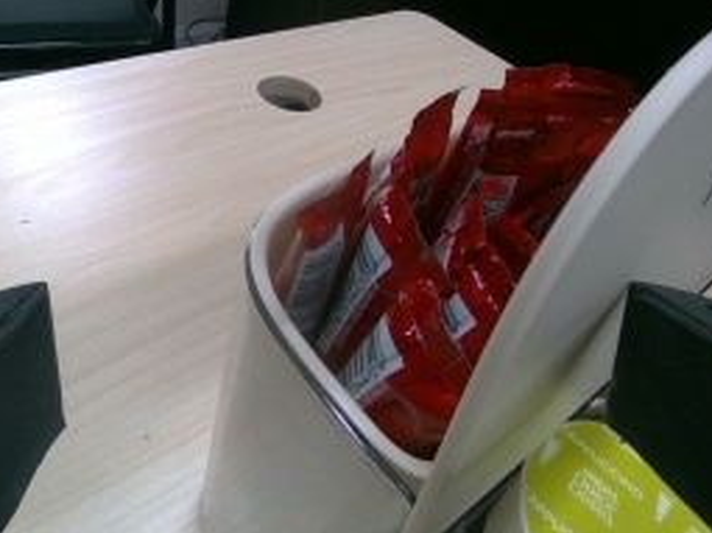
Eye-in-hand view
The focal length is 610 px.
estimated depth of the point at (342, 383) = 12.3 centimetres
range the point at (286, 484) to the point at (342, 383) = 3.6 centimetres
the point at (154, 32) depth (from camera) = 95.9 centimetres
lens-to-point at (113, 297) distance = 27.7 centimetres
